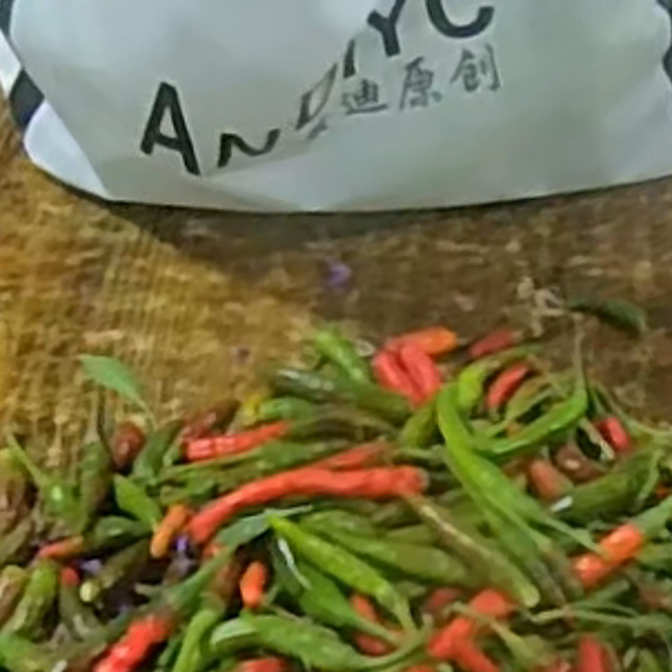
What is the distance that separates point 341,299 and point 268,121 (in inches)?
3.63

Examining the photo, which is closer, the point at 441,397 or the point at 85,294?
the point at 441,397

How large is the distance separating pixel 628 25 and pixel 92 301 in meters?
0.23

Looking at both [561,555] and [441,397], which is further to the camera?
[441,397]

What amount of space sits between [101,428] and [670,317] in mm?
218

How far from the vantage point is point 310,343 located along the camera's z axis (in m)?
0.50

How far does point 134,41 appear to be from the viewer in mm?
408

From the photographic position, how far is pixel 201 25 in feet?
1.27

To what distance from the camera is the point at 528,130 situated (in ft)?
1.62

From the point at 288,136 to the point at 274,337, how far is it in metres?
0.08

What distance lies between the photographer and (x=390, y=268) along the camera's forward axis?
52.0 cm

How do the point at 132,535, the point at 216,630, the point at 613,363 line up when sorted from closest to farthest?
the point at 216,630
the point at 132,535
the point at 613,363

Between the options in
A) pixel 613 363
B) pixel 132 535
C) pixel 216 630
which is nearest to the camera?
pixel 216 630

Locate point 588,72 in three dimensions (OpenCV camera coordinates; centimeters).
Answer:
(9.2, -9.6, 47.7)

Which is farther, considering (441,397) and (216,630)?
(441,397)

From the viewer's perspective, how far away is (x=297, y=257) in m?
0.52

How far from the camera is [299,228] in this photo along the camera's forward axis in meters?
0.54

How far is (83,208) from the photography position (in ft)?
1.79

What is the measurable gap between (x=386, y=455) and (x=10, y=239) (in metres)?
0.19

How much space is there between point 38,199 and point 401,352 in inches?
6.93

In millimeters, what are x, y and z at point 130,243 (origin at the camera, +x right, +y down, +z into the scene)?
(-85, -38, 531)

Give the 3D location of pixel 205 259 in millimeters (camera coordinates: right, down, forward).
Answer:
(-53, -31, 523)

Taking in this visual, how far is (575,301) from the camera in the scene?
1.692 feet
